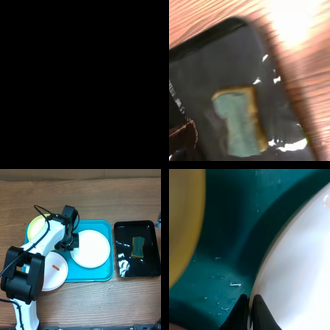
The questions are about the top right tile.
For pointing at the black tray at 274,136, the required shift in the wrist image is down.
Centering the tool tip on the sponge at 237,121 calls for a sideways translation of 0.05 m left.
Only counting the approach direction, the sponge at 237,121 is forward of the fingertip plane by 0.09 m.
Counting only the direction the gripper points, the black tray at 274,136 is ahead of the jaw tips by 0.10 m.
